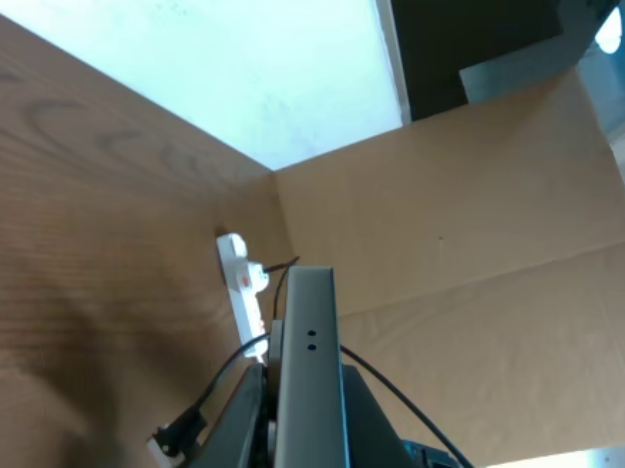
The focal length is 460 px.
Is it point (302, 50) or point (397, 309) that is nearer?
point (302, 50)

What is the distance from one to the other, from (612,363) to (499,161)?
49.2cm

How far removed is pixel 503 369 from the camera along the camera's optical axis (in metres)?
1.023

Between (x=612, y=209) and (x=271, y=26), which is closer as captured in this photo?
(x=271, y=26)

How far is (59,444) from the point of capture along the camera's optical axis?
0.387 m

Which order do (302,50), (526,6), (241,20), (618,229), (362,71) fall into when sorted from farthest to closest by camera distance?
(618,229) → (526,6) → (362,71) → (302,50) → (241,20)

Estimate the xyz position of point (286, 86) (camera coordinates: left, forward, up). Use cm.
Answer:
(4.4, 79.1, 25.5)

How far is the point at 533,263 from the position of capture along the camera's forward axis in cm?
102.1

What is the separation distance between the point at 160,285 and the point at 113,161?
0.166 metres

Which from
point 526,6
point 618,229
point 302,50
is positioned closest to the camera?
point 302,50

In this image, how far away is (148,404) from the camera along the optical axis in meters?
0.507

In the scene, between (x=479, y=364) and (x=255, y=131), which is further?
(x=479, y=364)

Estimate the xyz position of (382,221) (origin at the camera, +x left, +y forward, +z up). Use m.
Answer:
(-0.170, 1.131, 0.032)

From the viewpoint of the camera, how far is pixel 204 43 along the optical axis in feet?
2.005

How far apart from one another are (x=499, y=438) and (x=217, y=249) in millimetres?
746

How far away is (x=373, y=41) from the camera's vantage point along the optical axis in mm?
737

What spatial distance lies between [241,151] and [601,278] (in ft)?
2.711

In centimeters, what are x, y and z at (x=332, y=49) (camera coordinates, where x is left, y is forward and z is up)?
(-3.1, 72.4, 29.2)

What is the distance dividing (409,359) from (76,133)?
0.854 m

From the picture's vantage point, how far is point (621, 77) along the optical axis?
2.680 m

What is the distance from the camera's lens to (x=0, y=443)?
34.1 centimetres

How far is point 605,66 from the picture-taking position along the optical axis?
2.704 meters

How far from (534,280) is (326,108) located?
591 mm
